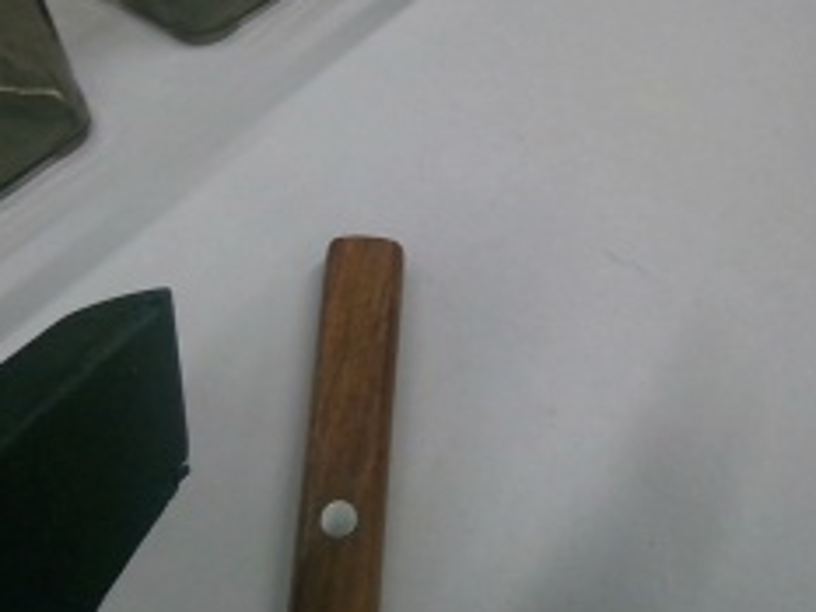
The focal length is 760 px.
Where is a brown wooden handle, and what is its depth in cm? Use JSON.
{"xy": [337, 561], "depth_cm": 12.0}
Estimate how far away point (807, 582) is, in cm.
12.9
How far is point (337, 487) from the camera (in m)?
0.127
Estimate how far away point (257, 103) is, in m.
0.197
